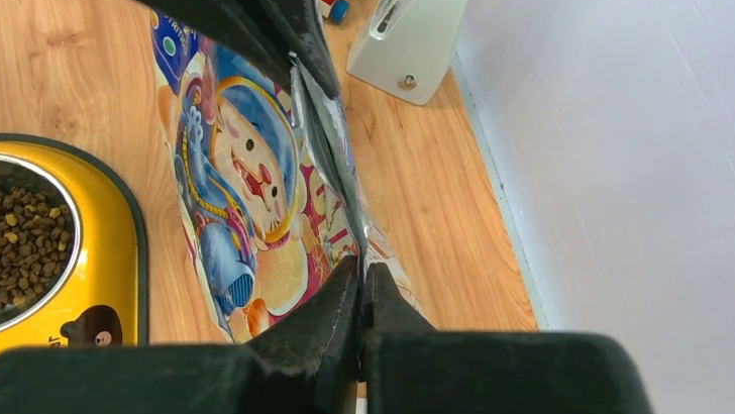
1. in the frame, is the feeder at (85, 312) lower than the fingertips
Yes.
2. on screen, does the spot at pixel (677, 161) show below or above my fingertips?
Above.
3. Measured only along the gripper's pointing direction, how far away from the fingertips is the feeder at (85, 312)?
2.6 inches.
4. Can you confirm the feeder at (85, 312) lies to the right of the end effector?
No.
